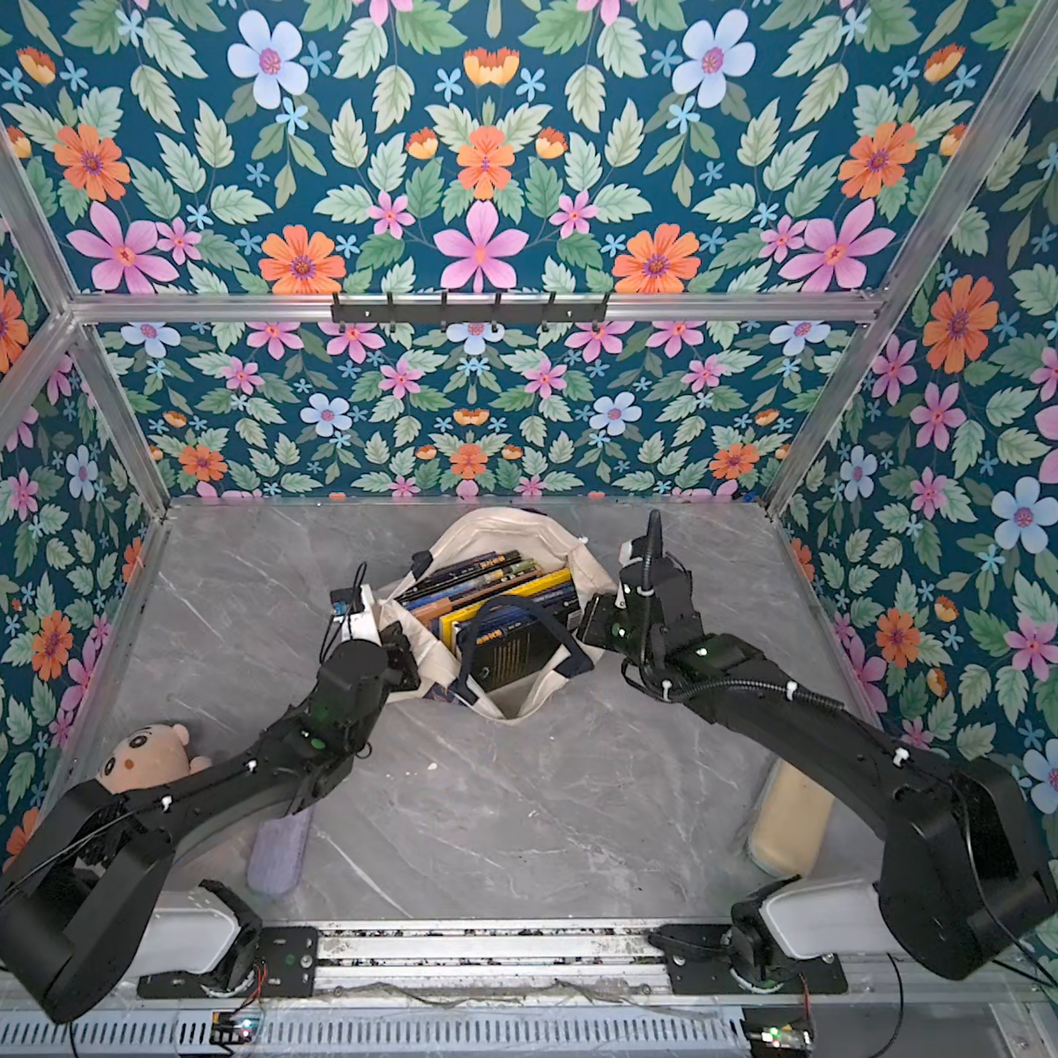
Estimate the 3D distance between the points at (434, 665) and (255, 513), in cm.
57.4
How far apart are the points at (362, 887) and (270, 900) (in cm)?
11.4
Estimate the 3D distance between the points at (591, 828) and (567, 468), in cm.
63.8
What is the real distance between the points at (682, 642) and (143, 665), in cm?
79.4
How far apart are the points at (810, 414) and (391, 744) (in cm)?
89.5
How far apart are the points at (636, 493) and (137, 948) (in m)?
1.084
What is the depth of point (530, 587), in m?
0.928
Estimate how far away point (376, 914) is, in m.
0.789
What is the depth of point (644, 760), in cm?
91.1
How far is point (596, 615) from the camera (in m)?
0.779
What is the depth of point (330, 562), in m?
1.141
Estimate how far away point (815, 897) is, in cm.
58.3
